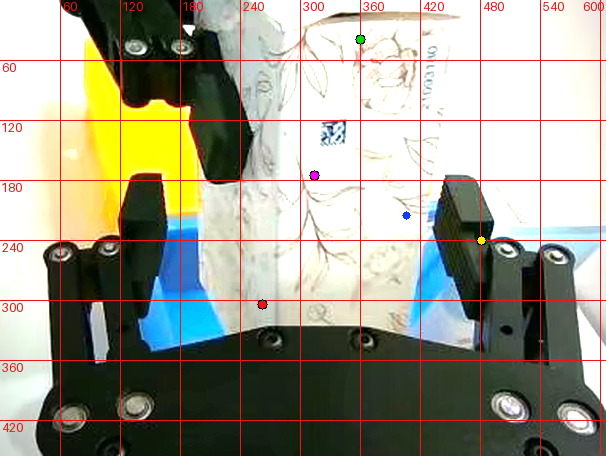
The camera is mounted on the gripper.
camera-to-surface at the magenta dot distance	12.8 centimeters.
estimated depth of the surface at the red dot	15.0 centimeters.
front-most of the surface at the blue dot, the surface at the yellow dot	The surface at the blue dot.
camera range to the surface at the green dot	11.6 centimeters.
